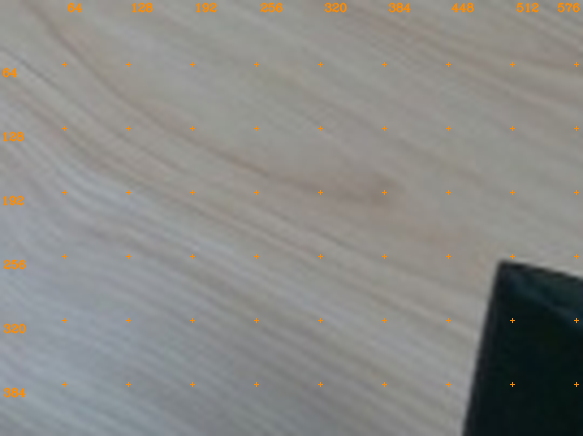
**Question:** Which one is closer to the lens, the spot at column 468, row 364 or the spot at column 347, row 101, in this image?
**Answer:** The spot at column 468, row 364.

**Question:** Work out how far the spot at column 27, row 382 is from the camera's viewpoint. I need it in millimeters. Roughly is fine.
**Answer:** 162 mm.

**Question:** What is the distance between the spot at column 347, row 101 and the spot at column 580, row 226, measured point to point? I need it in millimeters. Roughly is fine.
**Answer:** 54 mm.

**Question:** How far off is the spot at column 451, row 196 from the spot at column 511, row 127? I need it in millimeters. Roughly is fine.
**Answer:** 27 mm.

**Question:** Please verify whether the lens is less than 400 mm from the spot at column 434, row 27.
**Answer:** Yep.

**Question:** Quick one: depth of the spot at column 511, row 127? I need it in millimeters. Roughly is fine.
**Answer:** 226 mm.

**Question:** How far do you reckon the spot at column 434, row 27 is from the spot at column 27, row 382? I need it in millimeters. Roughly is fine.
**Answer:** 133 mm.

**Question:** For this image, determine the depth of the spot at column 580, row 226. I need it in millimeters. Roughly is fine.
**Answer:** 213 mm.

